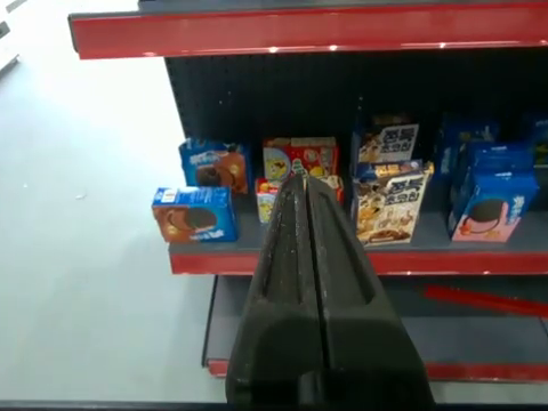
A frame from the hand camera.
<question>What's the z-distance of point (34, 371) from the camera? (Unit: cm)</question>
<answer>Around 105.5cm.</answer>
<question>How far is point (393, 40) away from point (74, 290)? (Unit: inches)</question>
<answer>Just about 48.4in.</answer>
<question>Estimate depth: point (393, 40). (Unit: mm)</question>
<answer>I'd estimate 385mm.</answer>
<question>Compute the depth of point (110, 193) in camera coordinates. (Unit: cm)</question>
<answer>It's about 152.1cm away.</answer>
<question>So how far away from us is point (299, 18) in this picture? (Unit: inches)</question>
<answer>Close to 15.1in.</answer>
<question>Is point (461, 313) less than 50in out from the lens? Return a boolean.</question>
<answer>true</answer>
